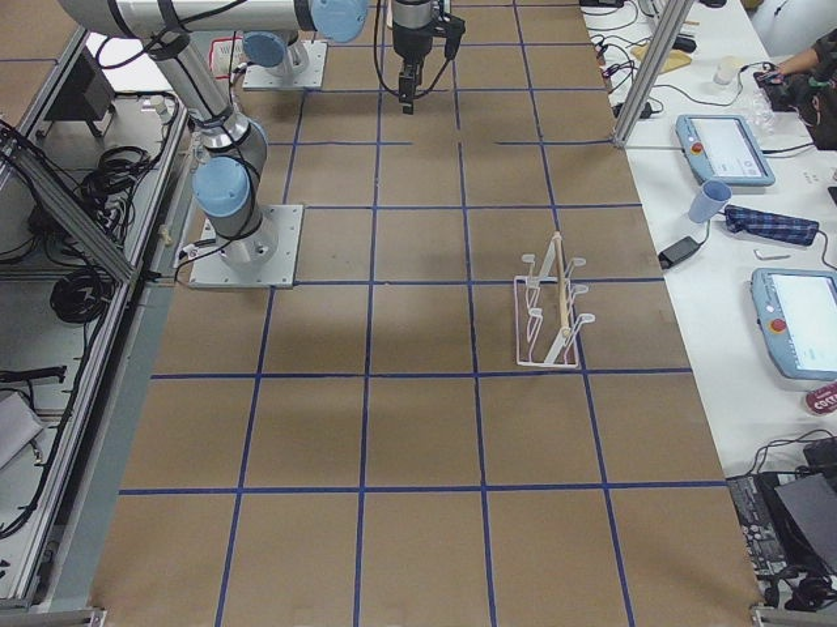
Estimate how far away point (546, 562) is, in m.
0.878
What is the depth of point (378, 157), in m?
1.389
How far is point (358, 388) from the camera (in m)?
1.045
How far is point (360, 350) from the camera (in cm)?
108.8
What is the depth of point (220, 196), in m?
1.017
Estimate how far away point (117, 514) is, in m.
0.923
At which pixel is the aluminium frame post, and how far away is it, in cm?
(672, 26), 109.7 cm
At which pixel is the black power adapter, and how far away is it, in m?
(688, 246), 1.299 m
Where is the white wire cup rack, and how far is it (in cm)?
(547, 324), 111.8 cm
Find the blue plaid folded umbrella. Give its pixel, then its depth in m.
(791, 230), 1.305 m
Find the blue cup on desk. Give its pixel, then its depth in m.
(714, 195), 1.312 m
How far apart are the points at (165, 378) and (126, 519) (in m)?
0.285
